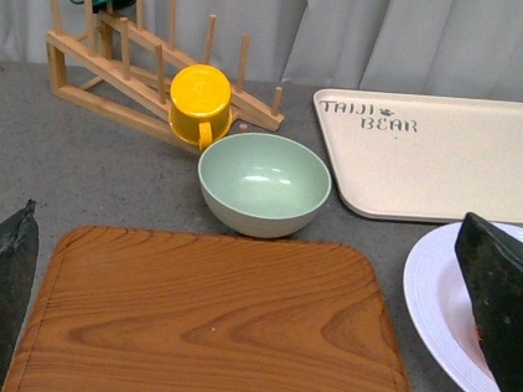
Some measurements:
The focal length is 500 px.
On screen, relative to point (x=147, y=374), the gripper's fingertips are higher.
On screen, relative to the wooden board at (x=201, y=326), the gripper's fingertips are higher.
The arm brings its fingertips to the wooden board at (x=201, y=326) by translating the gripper 0 inches to the left, 11 inches down and 8 inches forward.
